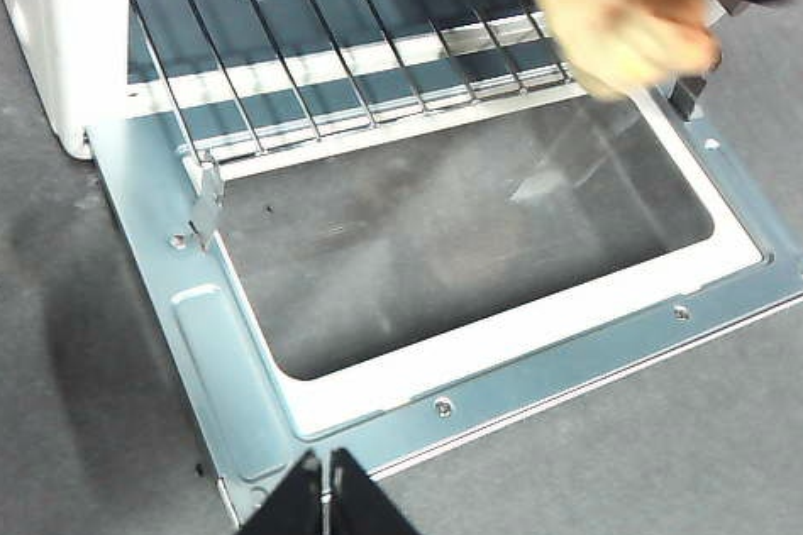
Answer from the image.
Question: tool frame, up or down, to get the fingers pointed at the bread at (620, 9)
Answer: up

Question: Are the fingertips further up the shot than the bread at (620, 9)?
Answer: no

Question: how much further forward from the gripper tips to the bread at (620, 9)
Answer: ~18.2 cm

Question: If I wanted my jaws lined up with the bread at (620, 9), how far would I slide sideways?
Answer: 10.1 cm to the right

